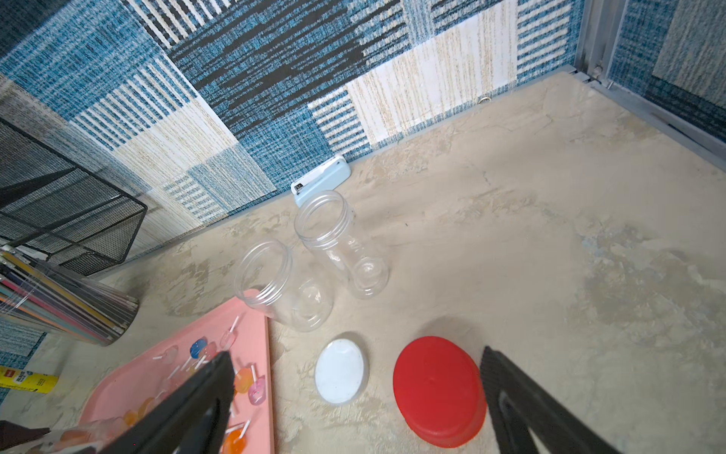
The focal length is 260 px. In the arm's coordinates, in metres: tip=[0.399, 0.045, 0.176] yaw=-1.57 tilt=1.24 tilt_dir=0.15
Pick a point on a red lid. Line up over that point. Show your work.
Red lid: at (436, 389)
Spot straight below the gripper: (433, 422)
Offset right in the image: about 0.006 m
Offset up in the image: about 0.019 m
Image right, in the arm's axes = (cos(yaw), sin(yaw)) = (cos(-1.57), sin(-1.57)) = (0.001, -1.000)
Image up, in the arm's axes = (-sin(yaw), cos(yaw)) = (1.000, 0.001)
Move = offset right * image right + offset up * image up = 0.006 * (0.001, -1.000) + 0.019 * (1.000, 0.001) = (0.019, -0.006) m
New position = tip + move = (0.399, 0.045) + (0.019, -0.006) = (0.418, 0.039) m
Distance to move = sqrt(0.019^2 + (-0.006)^2) = 0.01992 m
Already lined up (within 0.02 m)? 0.01992 < 0.02, so yes
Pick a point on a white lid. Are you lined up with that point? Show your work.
White lid: at (339, 371)
Spot straight below the gripper: (433, 422)
Offset right in the image: about -0.088 m
Offset up in the image: about 0.044 m
Image right, in the arm's axes = (cos(yaw), sin(yaw)) = (cos(-1.57), sin(-1.57)) = (0.001, -1.000)
Image up, in the arm's axes = (-sin(yaw), cos(yaw)) = (1.000, 0.001)
Move = offset right * image right + offset up * image up = -0.088 * (0.001, -1.000) + 0.044 * (1.000, 0.001) = (0.044, 0.088) m
New position = tip + move = (0.399, 0.045) + (0.044, 0.088) = (0.443, 0.133) m
Distance to move = sqrt(0.044^2 + 0.088^2) = 0.098 m
Lined up (within 0.02 m)? 0.098 >= 0.02, so no
